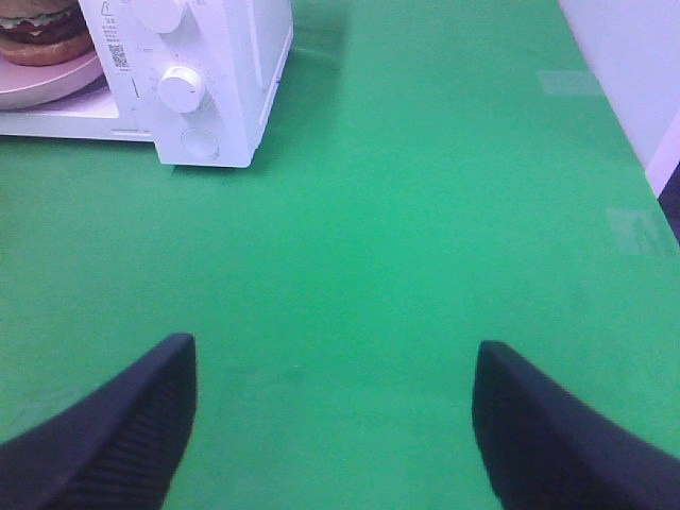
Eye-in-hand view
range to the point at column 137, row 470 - 9 centimetres.
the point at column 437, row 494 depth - 33 centimetres.
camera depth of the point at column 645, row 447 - 8 centimetres.
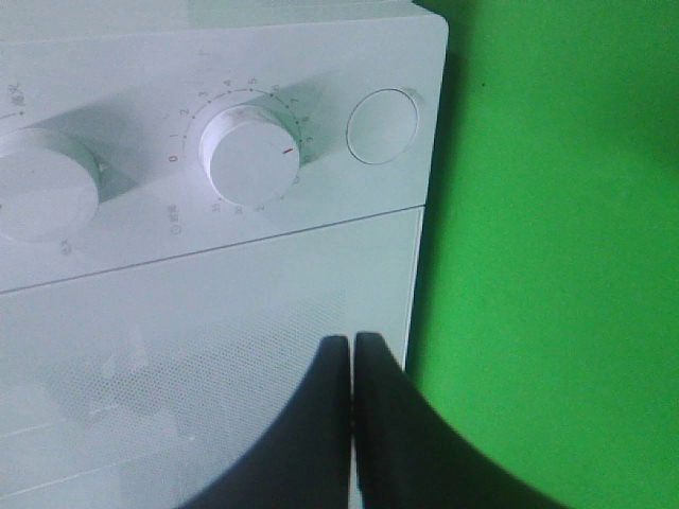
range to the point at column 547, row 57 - 19 centimetres.
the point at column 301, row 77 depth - 21 centimetres.
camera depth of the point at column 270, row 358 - 28 centimetres.
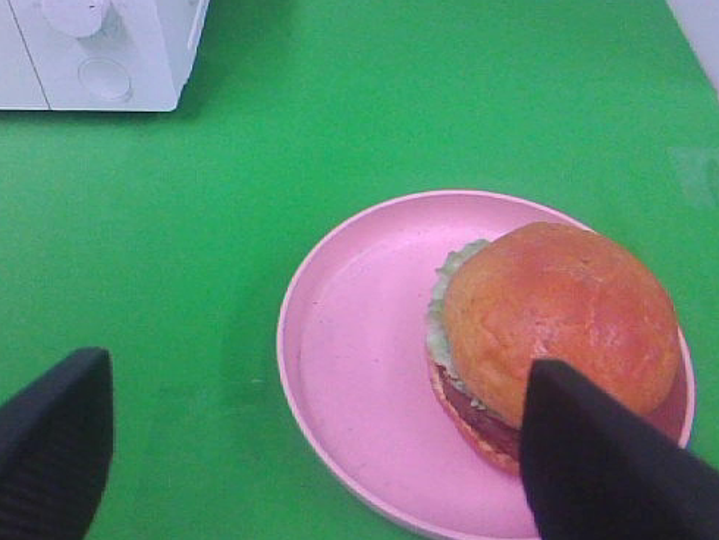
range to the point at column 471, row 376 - 34 centimetres.
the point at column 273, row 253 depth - 45 centimetres.
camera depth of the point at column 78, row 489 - 10 centimetres.
